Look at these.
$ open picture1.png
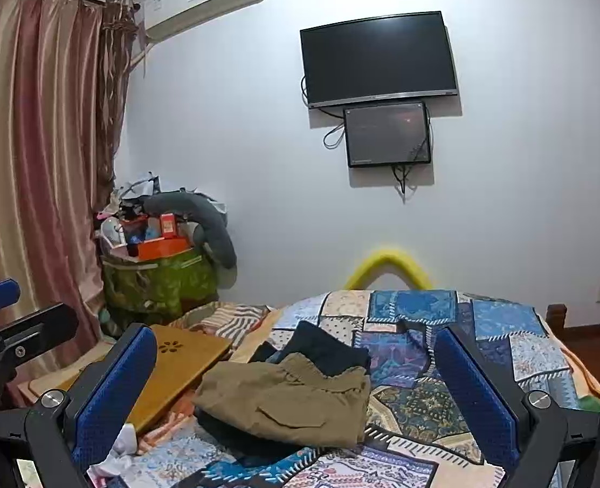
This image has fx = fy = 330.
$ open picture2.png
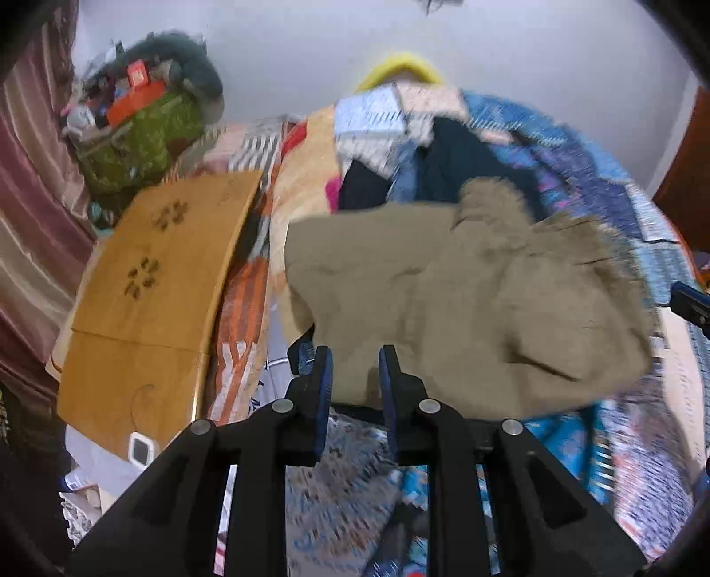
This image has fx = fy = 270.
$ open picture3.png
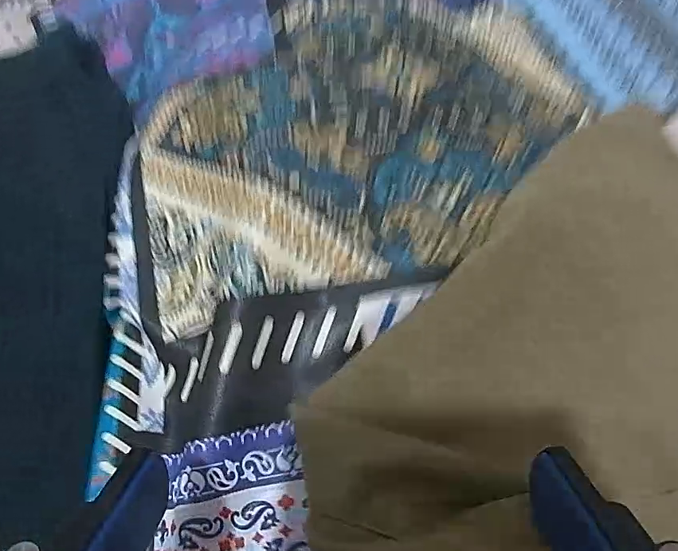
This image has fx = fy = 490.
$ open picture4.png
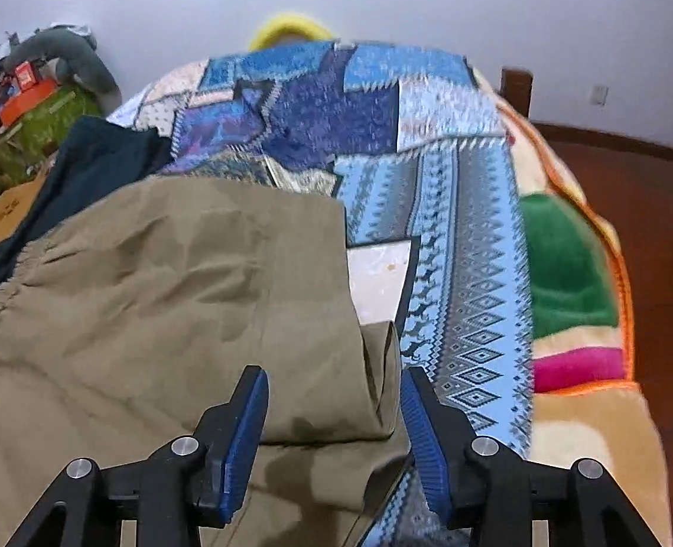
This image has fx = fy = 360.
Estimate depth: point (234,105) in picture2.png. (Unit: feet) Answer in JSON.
{"answer_ft": 3}
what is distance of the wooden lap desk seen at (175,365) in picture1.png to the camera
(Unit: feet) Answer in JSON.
{"answer_ft": 3}
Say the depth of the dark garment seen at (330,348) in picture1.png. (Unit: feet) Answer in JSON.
{"answer_ft": 2}
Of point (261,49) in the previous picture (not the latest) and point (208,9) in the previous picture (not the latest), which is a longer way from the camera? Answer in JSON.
{"answer": "point (208,9) in the previous picture (not the latest)"}
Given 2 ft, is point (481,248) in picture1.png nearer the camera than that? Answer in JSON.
{"answer": false}
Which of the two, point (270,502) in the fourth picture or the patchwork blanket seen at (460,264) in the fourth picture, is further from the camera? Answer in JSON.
{"answer": "patchwork blanket seen at (460,264) in the fourth picture"}
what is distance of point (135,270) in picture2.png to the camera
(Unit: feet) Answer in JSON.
{"answer_ft": 1}
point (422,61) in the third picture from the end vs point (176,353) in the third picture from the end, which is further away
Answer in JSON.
{"answer": "point (422,61) in the third picture from the end"}
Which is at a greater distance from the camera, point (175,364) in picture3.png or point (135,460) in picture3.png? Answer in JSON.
{"answer": "point (175,364) in picture3.png"}
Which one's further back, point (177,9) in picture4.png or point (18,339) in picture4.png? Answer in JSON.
{"answer": "point (177,9) in picture4.png"}
